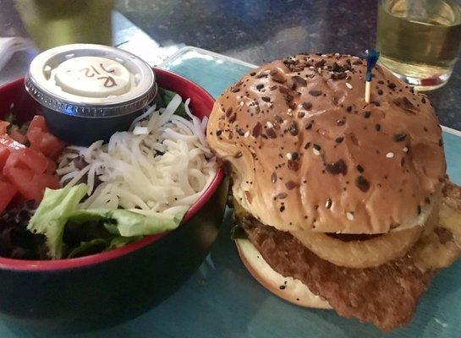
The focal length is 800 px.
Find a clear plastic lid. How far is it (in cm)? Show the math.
Pixel: (91, 81)
Endpoints: (27, 76), (156, 84)
Apparent size = sqrt((156 - 27)**2 + (84 - 76)**2) = 129 px
Real size ~ 6.5 cm
Depth = focal length * real size / apparent size = 800 * 6.5 / 129 = 40.3 cm
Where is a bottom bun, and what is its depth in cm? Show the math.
Pixel: (277, 279)
Endpoints: (235, 242), (331, 308)
Apparent size = sqrt((331 - 235)**2 + (308 - 242)**2) = 116 px
Real size ~ 5.8 cm
Depth = focal length * real size / apparent size = 800 * 5.8 / 116 = 40.0 cm
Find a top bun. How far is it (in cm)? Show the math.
Pixel: (330, 146)
Endpoints: (210, 117), (443, 175)
Apparent size = sqrt((443 - 210)**2 + (175 - 117)**2) = 240 px
Real size ~ 11.2 cm
Depth = focal length * real size / apparent size = 800 * 11.2 / 240 = 37.3 cm
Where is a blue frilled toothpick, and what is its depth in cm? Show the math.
Pixel: (369, 68)
Endpoints: (366, 102), (372, 49)
Apparent size = sqrt((372 - 366)**2 + (102 - 49)**2) = 53 px
Real size ~ 2.5 cm
Depth = focal length * real size / apparent size = 800 * 2.5 / 53 = 37.7 cm
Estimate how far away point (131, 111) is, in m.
0.397
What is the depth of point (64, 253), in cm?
35.0
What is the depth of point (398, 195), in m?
0.358
